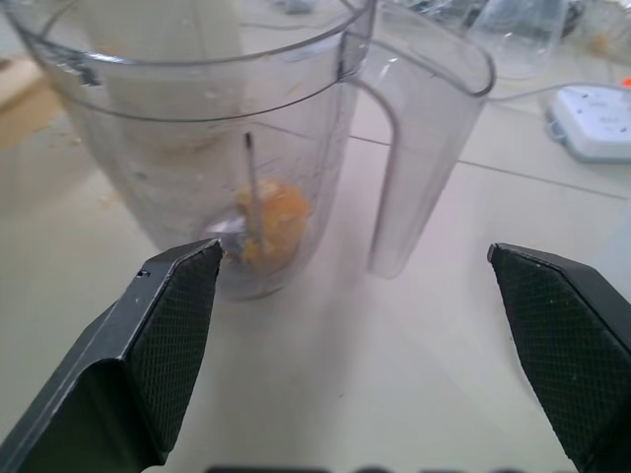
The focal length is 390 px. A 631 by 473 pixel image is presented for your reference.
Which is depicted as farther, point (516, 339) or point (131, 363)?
point (516, 339)

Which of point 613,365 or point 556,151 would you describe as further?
point 556,151

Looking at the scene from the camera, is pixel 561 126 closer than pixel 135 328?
No

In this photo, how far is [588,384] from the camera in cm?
6.4

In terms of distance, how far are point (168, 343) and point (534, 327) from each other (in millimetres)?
73

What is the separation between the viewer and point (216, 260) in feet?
0.315

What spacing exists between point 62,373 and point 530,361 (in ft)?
0.286

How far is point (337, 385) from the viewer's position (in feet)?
0.675

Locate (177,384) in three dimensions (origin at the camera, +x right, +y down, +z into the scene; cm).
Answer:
(-2.4, 2.7, 7.1)

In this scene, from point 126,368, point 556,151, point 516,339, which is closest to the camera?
point 126,368

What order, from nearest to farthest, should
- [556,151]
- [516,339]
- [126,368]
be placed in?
[126,368] < [516,339] < [556,151]

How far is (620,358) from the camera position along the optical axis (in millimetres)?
58

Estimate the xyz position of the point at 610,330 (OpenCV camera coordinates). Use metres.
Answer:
(0.048, 0.015, 0.061)

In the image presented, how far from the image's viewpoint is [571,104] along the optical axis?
1.247 ft

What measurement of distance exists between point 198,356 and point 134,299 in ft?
0.075

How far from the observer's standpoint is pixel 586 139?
1.159ft

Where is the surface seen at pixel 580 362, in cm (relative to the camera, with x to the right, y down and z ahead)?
(4.7, 2.2, 6.6)

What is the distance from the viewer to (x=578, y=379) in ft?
0.219

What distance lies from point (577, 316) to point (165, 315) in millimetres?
72

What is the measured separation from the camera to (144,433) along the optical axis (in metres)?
0.063

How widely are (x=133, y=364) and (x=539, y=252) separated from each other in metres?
0.085

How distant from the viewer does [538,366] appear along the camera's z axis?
7.9 cm
